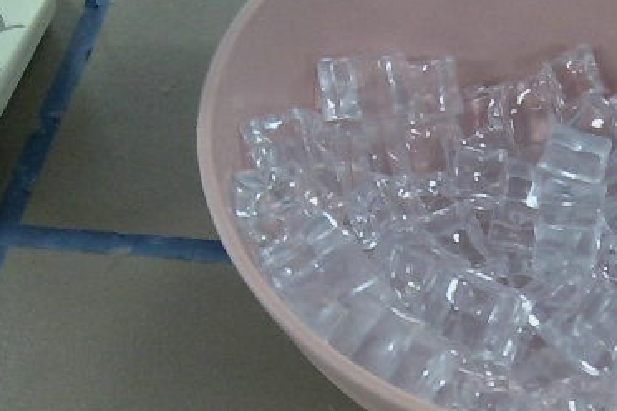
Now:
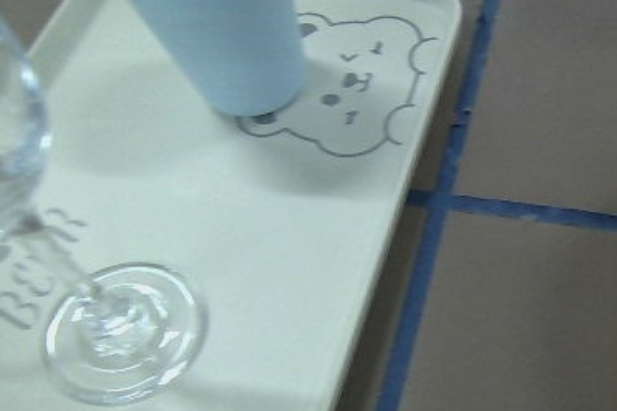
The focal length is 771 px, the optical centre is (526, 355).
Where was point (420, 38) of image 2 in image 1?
[1, 27]
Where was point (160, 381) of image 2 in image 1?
out of view
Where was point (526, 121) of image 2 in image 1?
[133, 127]
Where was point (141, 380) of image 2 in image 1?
out of view
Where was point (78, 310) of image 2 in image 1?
out of view
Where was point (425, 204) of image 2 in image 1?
out of view
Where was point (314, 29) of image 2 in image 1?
out of view
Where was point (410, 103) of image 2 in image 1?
out of view
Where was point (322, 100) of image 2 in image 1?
out of view
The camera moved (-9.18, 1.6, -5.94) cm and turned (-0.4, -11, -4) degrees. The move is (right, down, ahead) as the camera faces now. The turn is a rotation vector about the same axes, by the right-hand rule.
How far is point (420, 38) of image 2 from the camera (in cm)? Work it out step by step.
Match in image 1: (1, 27)
Lens distortion: small
With the camera's turn undone = (1, 27) rotated by (0.4, 11, 4) degrees = (214, 26)
Shift in x = 214 - 420 = -206 px
Pixels from centre = 214 - 526 = -312 px
Depth = (focal length * move right - pixels from centre * move ahead) / shift = (771 * (-9.18) - (-312) * (-5.94)) / (-206) = (-7077.78 - 1853.28) / (-206) = -8931.06 / (-206) = 43.4 cm
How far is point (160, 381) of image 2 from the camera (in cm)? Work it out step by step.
Match in image 1: out of view, so can't triangulate
Depth by eye ≈ 33.2 cm
